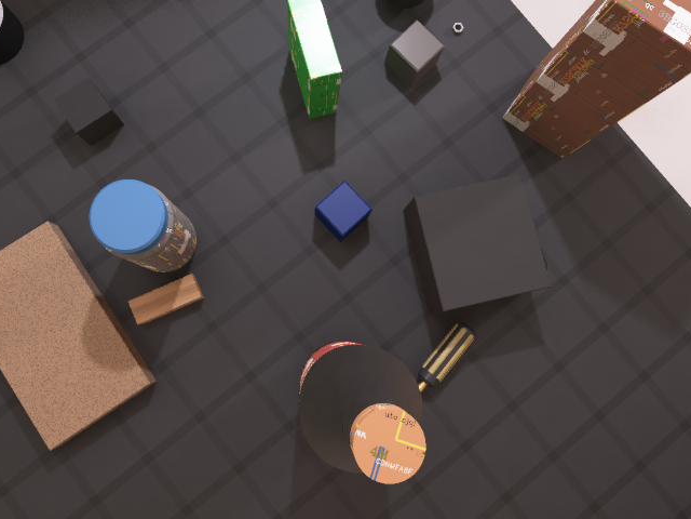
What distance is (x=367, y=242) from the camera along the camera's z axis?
21.69 inches

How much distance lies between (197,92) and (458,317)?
336mm

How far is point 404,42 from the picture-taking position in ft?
1.771

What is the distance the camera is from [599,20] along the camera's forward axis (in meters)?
0.394

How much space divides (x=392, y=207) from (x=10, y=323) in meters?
0.365

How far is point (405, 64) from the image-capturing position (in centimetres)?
54.5

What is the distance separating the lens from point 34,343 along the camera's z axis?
49.3cm

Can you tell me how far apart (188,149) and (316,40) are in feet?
0.545

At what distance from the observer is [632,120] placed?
1.304 metres

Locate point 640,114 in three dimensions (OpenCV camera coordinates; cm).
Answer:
(66.3, -32.7, 130.7)

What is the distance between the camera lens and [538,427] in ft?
1.774

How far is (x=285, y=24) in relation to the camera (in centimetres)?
57.3

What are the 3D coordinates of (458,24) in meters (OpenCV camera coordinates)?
(0.114, -0.238, 0.581)

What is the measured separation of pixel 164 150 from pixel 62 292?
6.41 inches

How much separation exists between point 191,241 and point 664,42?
0.392 m

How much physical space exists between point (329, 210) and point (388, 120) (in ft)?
0.399

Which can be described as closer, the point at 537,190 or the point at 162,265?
the point at 162,265

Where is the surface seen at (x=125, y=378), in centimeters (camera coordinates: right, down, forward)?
(-19.4, 10.5, 49.6)

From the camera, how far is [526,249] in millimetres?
501
